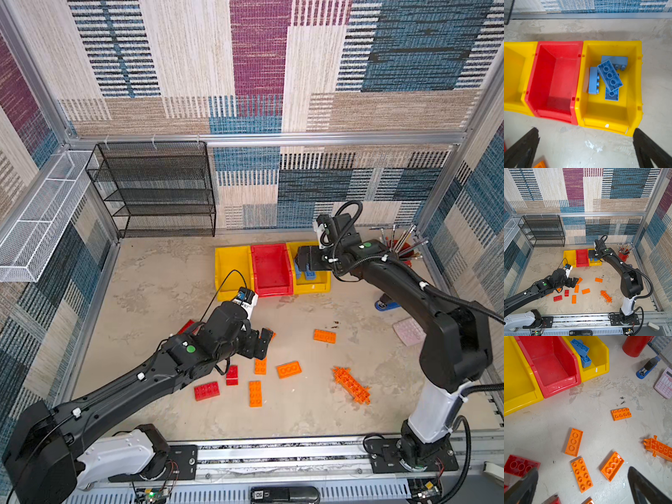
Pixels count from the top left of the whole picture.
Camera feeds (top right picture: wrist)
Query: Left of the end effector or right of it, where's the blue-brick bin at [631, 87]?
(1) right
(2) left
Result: 1
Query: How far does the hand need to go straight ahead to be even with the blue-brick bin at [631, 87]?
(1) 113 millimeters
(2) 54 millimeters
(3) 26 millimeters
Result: 1
